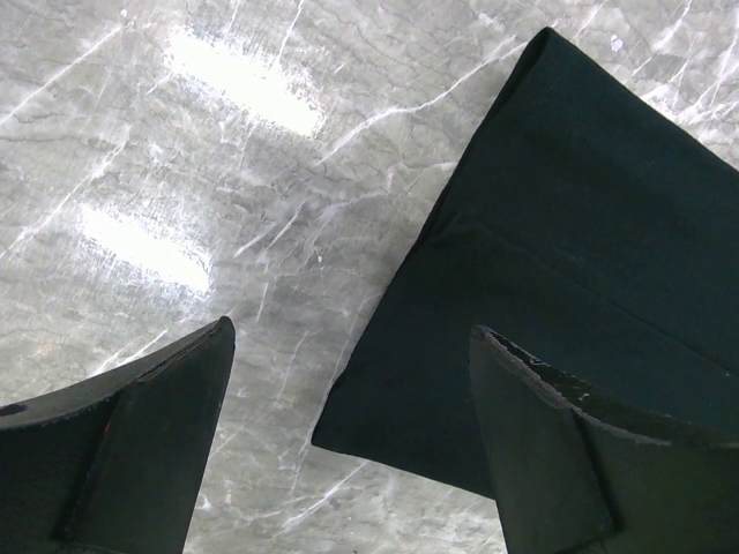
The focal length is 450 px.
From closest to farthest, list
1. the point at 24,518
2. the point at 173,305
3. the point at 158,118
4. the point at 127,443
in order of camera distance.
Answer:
the point at 24,518
the point at 127,443
the point at 158,118
the point at 173,305

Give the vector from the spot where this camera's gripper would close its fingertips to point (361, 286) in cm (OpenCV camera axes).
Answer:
(0.3, -1.4, 7.7)

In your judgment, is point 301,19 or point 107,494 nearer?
point 107,494

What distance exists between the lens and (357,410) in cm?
23.6

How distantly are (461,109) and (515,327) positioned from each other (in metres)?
0.12

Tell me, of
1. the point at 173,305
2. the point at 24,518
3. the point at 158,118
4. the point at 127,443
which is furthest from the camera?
the point at 173,305

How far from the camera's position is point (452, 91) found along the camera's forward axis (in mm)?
210

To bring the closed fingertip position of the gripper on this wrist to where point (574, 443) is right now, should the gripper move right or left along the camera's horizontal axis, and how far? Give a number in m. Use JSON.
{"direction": "right", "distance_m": 0.040}

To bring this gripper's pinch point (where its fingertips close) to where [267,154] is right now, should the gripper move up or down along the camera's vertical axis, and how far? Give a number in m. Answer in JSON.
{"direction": "up", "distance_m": 0.074}

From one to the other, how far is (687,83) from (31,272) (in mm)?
330

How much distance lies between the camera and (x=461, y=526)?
280 millimetres

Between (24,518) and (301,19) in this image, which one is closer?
(24,518)

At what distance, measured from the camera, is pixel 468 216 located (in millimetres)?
223

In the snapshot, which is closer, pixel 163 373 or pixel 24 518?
pixel 24 518

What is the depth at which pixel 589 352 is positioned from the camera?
25.7cm

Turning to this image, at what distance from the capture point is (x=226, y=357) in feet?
0.47

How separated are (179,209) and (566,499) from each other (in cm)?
18.5

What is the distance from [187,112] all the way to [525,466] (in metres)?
0.18

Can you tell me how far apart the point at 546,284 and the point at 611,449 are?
19.1 centimetres

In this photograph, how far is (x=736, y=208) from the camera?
25.1 centimetres

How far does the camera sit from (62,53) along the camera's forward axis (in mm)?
177

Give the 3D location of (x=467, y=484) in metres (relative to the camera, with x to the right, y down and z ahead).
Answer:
(0.059, 0.121, 0.265)

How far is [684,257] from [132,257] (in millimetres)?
290

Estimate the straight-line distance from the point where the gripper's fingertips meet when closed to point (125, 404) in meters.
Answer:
0.08

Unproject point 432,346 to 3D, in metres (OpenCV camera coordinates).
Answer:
(0.034, 0.035, 0.239)

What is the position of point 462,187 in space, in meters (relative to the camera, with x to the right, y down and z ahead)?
(0.046, -0.045, 0.220)

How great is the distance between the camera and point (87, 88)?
0.597ft
